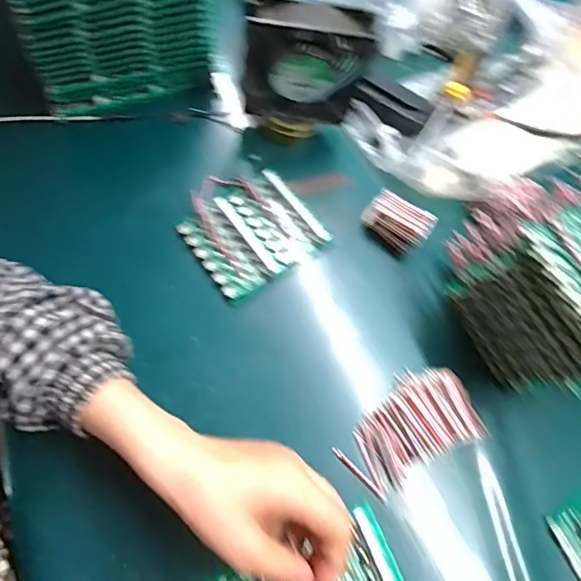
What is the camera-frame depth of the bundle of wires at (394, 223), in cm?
48.7
